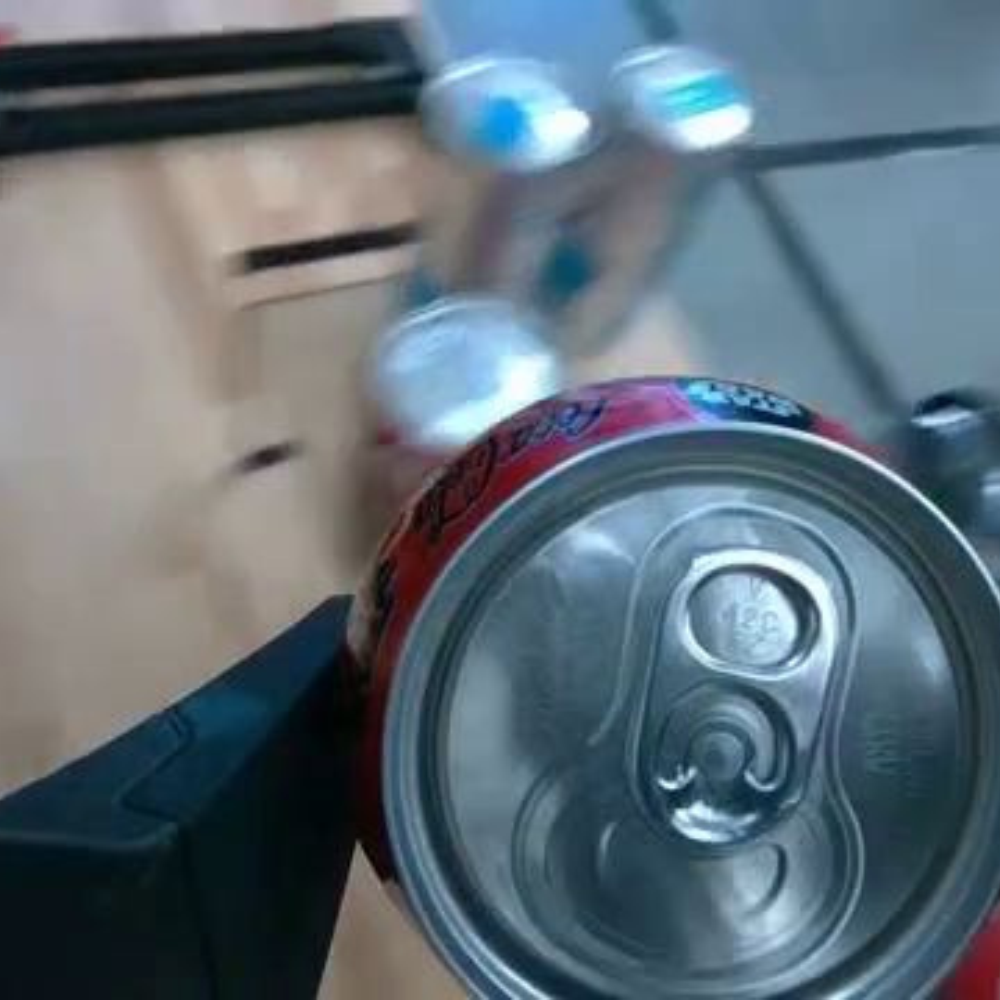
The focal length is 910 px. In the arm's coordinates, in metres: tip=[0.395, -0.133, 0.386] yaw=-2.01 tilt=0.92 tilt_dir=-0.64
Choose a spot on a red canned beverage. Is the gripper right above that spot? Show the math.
Red canned beverage: pixel (709, 706)
Where the gripper would land: (681, 644)
Gap right in the picture ≈ -0.010 m, after correcting for the viewing angle (in raw pixels, the point is right of the landing spot)
Gap up in the picture ≈ -0.018 m
Picture right, in the arm's axes = (cos(yaw), sin(yaw)) = (cos(-2.01), sin(-2.01)) = (-0.425, -0.905)
Picture up, in the arm's axes = (-sin(yaw), cos(yaw)) = (0.905, -0.425)
Move = gap right · picture right + gap up · picture up = -0.010 · (-0.425, -0.905) + (-0.018) · (0.905, -0.425) = (-0.012, 0.017) m
New position = tip + move = (0.395, -0.133) + (-0.012, 0.017) = (0.383, -0.116) m
Length of the move = √((-0.012)² + 0.017²) = 0.021 m
Lined up (within 0.02 m)? 0.021 ≥ 0.02, so no
